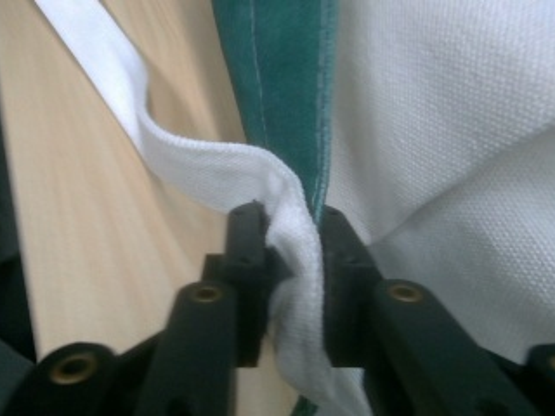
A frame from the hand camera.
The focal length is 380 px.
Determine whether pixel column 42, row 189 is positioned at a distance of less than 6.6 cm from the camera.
Nope.

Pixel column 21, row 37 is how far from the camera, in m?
0.17 m.

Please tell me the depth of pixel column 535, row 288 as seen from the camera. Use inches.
4 in.

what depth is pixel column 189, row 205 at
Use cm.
13 cm.

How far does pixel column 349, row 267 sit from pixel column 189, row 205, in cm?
7 cm.

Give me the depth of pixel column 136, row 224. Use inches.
5 in.

